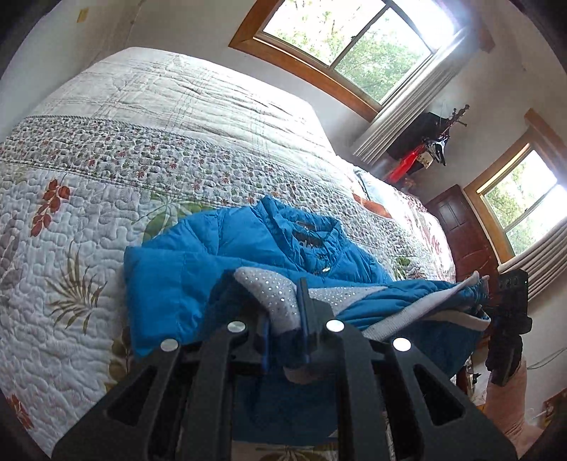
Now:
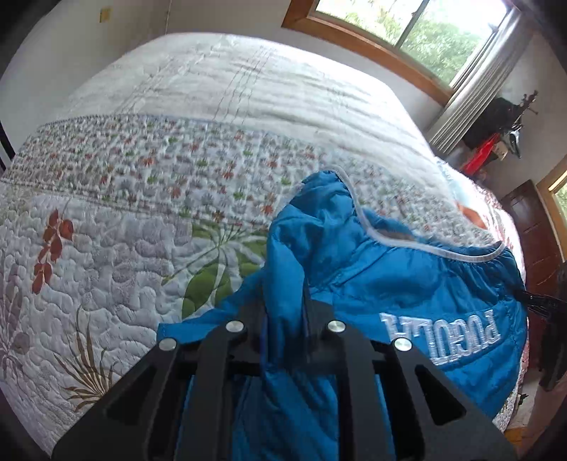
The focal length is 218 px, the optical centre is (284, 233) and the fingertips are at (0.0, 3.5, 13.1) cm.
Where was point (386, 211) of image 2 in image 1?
[278, 193]
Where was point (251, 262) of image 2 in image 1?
[184, 214]
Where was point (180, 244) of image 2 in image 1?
[143, 203]
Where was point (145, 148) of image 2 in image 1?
[120, 145]
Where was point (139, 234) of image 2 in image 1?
[118, 196]
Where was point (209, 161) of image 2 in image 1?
[162, 157]
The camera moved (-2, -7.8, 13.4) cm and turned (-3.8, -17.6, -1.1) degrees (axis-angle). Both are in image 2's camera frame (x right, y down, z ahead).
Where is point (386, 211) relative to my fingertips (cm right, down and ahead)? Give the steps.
In image 1: (278, 193)
Lens distortion: too large to triangulate
Estimated depth ≈ 28.1 cm
Right of the camera ≈ 14.3 cm
Down from the camera ≈ -3.0 cm
From the fingertips = (right, down, depth) - fingertips = (14.3, -3.0, 28.1) - (0.0, 3.5, 13.1) = (14.3, -6.5, 15.0) cm
If I closed now, would that point be between the fingertips? no
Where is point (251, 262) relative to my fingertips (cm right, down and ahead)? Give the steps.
In image 1: (184, 214)
Lens distortion: small
Without the rotation = (184, 214) rotated by (3.8, 17.6, 1.1) degrees = (257, 200)
Shift in y = 200 - 262 = -62 px
Pixels from centre = 200 - 233 = -33 px
Depth = (focal length · move down - pixels from centre · move ahead) / shift = (218 · (-7.8) - (-33) · 13.4) / (-62) = (-1700.4 - (-442.2)) / (-62) = -1258.2 / (-62) = 20.3 cm
Right of the camera ≈ -3.2 cm
Down from the camera ≈ 2.8 cm
From the fingertips = (right, down, depth) - fingertips = (-3.2, 2.8, 20.3) - (0.0, 3.5, 13.1) = (-3.2, -0.7, 7.2) cm
If I closed now, would that point be between the fingertips? no
